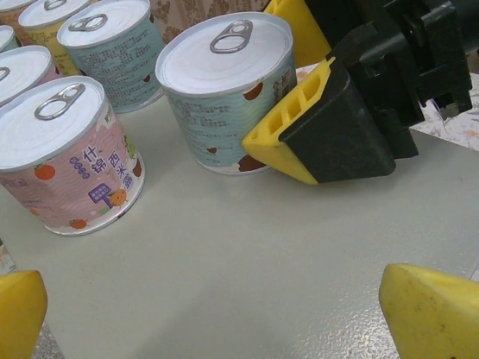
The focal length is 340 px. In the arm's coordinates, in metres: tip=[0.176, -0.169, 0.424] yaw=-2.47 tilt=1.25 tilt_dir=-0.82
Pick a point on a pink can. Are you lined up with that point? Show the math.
Pink can: at (56, 156)
Spot straight below the gripper: (247, 349)
Offset right in the image ≈ -0.075 m
Offset up in the image ≈ 0.073 m
Image right, in the arm's axes = (cos(yaw), sin(yaw)) = (cos(-2.47), sin(-2.47)) = (-0.783, -0.622)
Image up, in the arm's axes = (-sin(yaw), cos(yaw)) = (0.622, -0.783)
Move = offset right × image right + offset up × image up = -0.075 × (-0.783, -0.622) + 0.073 × (0.622, -0.783) = (0.104, -0.011) m
Target = tip + move = (0.176, -0.169) + (0.104, -0.011) = (0.280, -0.180) m
Length of the move = √(0.104² + (-0.011)²) = 0.105 m
Lined up (within 0.02 m)? 0.105 ≥ 0.02, so no
